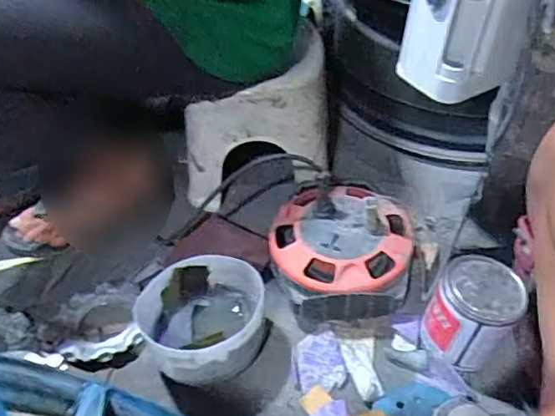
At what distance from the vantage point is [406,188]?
95.7 centimetres

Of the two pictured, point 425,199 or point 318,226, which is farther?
point 425,199

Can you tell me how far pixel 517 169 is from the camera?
715 millimetres

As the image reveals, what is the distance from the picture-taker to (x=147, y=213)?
3.075 ft

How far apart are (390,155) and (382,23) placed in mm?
235

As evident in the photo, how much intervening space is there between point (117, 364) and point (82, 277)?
166 mm

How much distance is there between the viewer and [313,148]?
878 mm

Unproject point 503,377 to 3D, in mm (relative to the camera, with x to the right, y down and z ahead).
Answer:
(293, 220, 725)

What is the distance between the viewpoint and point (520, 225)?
2.307ft

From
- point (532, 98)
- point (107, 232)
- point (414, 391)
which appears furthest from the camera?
point (107, 232)

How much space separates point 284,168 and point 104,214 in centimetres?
29.4

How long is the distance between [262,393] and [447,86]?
443mm

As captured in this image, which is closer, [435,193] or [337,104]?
[435,193]

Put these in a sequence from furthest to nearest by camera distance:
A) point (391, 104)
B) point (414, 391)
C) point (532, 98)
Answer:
point (391, 104) > point (414, 391) > point (532, 98)

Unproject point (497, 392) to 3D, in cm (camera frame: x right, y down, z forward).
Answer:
(28.4, 23.8, 72.0)

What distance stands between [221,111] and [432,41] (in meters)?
0.331

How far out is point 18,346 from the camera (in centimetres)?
77.5

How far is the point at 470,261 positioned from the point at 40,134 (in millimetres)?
632

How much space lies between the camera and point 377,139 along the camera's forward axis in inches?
41.54

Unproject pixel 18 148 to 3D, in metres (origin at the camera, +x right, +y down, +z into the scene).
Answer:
(-0.380, -0.088, 0.857)

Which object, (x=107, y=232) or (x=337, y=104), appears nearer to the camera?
(x=107, y=232)

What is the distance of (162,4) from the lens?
0.666m

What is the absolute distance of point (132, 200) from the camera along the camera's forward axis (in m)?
0.929
